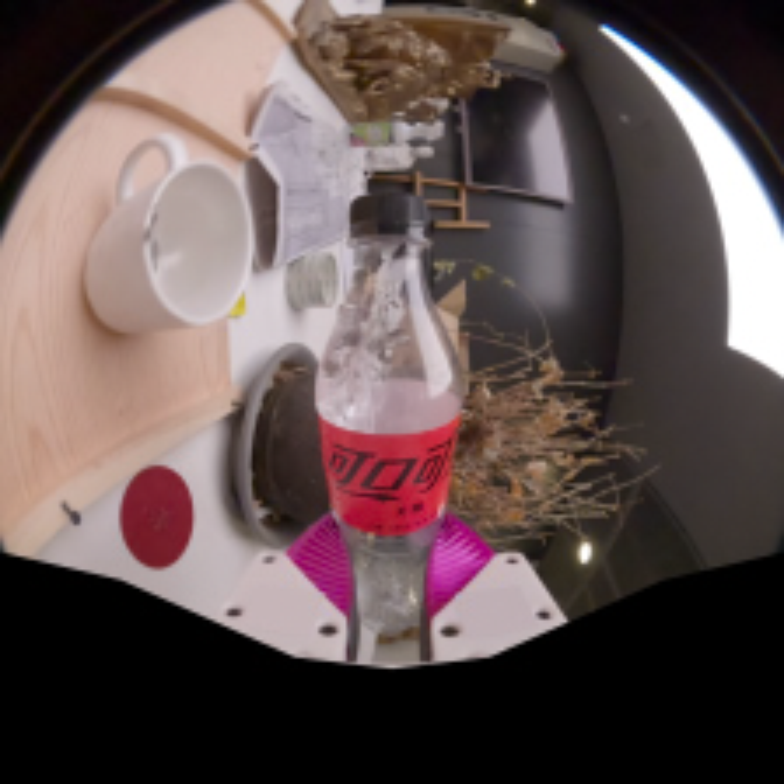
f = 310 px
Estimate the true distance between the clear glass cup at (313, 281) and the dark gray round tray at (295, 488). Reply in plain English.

The direct distance between the clear glass cup at (313, 281) and the dark gray round tray at (295, 488) works out to 26.4 centimetres.

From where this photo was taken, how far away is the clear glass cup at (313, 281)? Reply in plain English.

From the look of it, the clear glass cup at (313, 281) is 38.6 centimetres from the camera.

